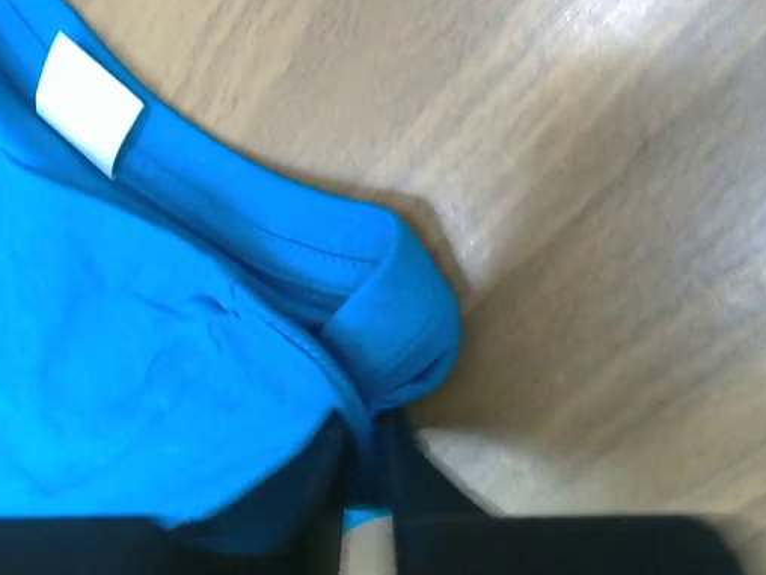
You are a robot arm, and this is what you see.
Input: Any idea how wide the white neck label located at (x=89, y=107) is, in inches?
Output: 1.1
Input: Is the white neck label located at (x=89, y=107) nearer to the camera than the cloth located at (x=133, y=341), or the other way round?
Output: white neck label
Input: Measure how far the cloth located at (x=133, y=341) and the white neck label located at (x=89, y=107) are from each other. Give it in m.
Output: 0.062
